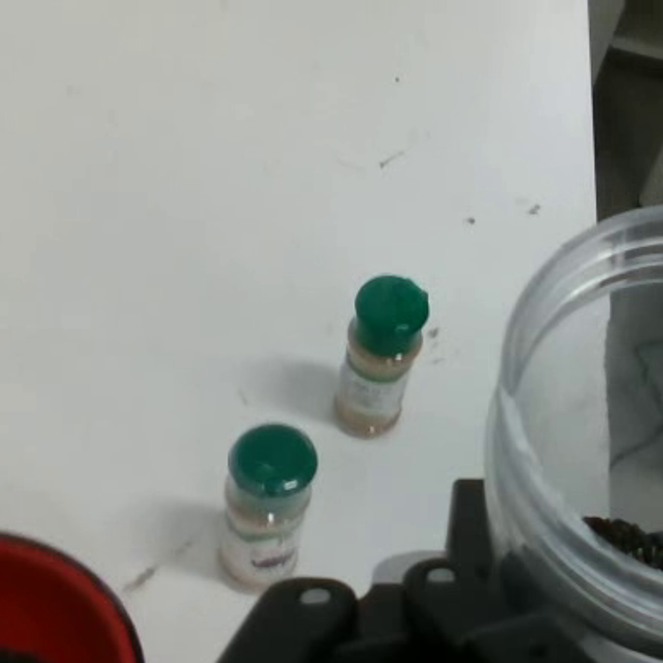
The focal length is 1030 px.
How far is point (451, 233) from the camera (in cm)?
66.5
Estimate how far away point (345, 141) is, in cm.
68.7
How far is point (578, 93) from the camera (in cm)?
76.6
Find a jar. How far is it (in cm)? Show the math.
Position in the image: (271, 461)
Opposite edges: (225, 496), (303, 513)
Apparent size = sqrt((303 - 225)^2 + (513 - 496)^2) = 80 px
Real size: about 3.5 cm
Depth = focal length * real size / apparent size = 1030 * 3.5 / 80 = 45.1 cm
